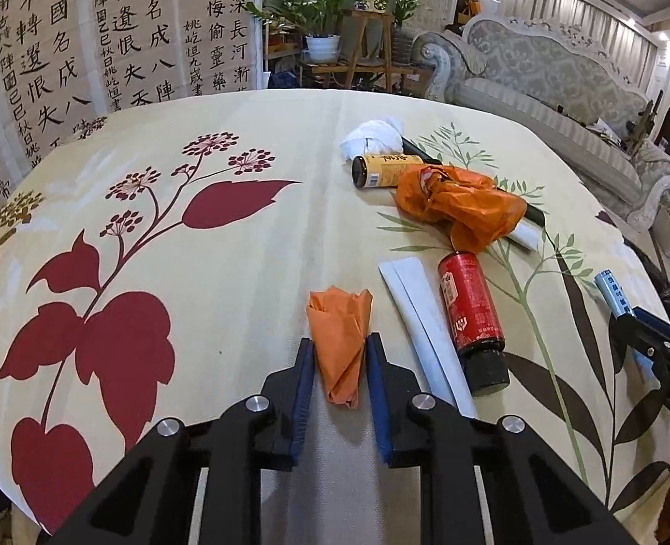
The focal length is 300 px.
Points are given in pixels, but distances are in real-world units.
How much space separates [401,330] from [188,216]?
0.502 feet

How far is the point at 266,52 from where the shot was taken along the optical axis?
105.7cm

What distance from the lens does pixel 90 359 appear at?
11.0cm

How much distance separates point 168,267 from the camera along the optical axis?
0.500 ft

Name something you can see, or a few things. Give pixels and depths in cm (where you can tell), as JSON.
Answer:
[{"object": "folded orange paper scrap", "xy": [340, 335], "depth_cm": 11.8}, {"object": "crumpled orange bag", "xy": [461, 207], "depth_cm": 13.9}, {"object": "black rod", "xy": [420, 154]}, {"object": "yellow can", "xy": [386, 171], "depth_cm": 19.7}, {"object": "floral-cloth counter", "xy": [219, 287], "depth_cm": 14.6}]

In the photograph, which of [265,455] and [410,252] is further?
[410,252]

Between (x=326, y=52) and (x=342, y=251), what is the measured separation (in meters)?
1.29

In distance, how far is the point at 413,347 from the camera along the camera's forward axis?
0.432 feet

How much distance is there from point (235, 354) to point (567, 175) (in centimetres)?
40.7

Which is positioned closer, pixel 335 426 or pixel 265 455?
pixel 265 455

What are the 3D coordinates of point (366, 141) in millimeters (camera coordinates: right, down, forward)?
(24, -101, 212)

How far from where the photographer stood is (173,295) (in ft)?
0.46

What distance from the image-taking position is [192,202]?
19.1 centimetres

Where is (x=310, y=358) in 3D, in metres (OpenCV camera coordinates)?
(-0.009, 0.032, 0.107)

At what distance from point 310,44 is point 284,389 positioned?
4.603ft

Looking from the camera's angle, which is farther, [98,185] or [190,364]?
[98,185]

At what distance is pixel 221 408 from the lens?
0.351 feet

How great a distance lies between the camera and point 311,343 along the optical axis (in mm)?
117
